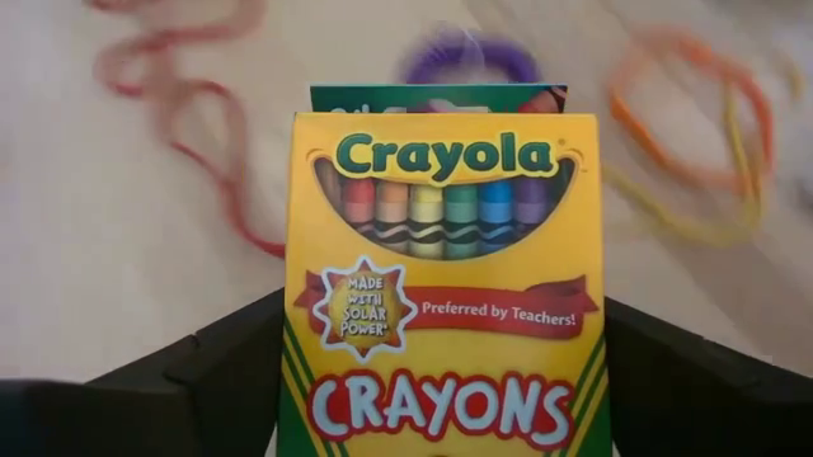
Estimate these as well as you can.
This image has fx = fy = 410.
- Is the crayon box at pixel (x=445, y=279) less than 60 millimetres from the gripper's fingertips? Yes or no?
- Yes.
